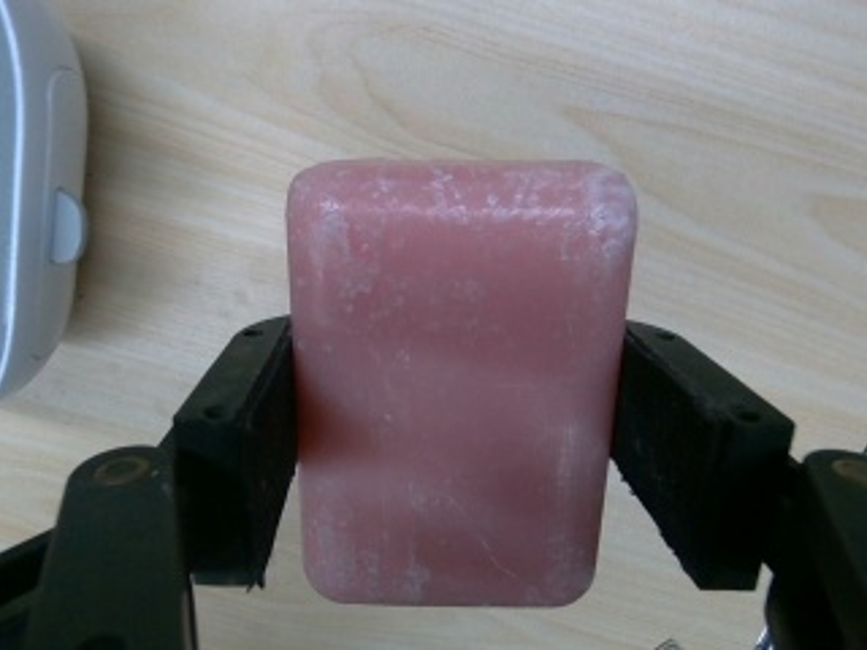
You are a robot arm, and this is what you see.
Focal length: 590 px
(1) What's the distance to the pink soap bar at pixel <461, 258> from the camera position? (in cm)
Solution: Somewhere near 7.8 centimetres.
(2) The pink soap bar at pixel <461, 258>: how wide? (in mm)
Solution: Somewhere near 45 millimetres.
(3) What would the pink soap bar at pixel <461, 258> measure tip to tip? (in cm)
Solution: Best guess, 6.5 centimetres.
